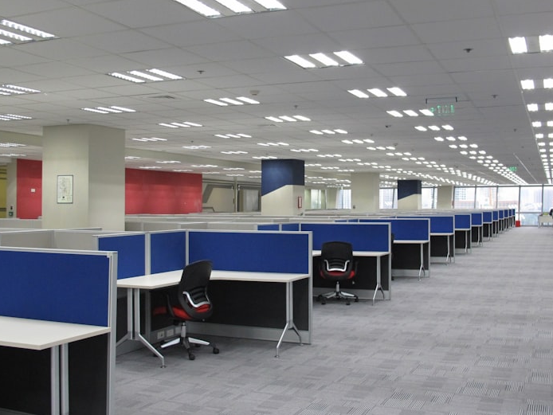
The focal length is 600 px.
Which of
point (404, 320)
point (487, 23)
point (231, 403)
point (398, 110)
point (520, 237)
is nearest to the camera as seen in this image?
point (231, 403)

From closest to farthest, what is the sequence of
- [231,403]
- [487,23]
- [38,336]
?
[38,336] < [231,403] < [487,23]

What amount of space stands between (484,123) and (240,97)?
4.82 meters

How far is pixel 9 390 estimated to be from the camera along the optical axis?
3.52m

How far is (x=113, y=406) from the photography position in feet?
10.4

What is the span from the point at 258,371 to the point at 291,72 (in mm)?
3554

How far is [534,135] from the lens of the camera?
41.2 ft

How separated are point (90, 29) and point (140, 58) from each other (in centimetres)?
103

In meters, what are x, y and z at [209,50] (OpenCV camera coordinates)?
(-0.66, -1.53, 5.88)

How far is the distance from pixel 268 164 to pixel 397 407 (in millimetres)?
14902

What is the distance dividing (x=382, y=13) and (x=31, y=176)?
1676cm

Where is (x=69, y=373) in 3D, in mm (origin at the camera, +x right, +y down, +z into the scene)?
(-1155, 927, 3378)

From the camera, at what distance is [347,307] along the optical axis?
7724mm

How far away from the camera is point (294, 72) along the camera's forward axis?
6866 millimetres

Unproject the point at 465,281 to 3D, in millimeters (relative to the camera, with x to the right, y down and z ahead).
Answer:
(3249, 1272, 10261)

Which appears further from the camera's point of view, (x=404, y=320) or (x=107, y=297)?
(x=404, y=320)

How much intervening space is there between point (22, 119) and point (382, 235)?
6.64 metres

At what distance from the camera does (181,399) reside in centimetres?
405

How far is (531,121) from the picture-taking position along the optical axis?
10.4 meters

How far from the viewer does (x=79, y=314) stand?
3301 mm

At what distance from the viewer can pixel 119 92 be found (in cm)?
796

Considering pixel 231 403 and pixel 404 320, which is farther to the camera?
pixel 404 320

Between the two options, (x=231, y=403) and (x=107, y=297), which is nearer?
(x=107, y=297)
